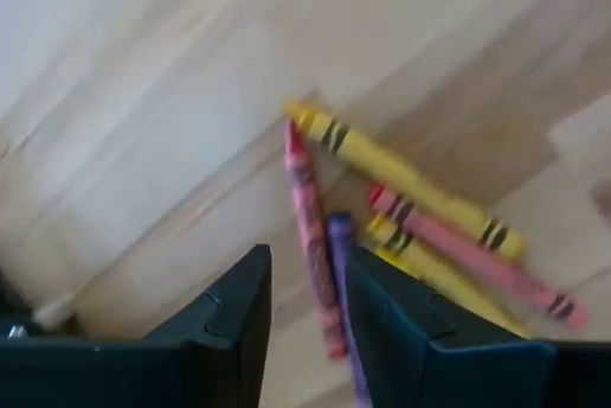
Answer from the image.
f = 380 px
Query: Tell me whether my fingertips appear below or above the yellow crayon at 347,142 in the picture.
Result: below
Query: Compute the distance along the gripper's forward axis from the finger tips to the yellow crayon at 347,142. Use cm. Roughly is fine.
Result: 3 cm
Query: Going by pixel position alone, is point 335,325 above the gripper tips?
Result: no
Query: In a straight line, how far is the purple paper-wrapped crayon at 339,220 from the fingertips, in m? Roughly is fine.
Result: 0.03 m
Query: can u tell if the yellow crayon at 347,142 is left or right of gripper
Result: right
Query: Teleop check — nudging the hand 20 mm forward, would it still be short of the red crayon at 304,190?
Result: yes
